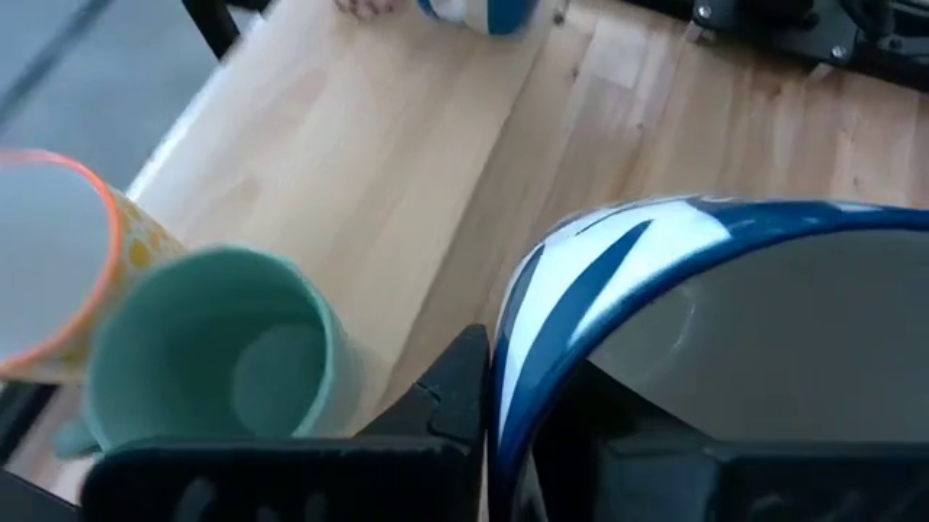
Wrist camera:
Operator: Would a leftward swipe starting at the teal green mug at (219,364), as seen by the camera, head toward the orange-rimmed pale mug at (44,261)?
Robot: yes
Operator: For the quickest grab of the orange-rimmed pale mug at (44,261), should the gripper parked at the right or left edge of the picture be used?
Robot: left
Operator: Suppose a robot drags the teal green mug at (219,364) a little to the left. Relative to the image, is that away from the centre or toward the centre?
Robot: away from the centre
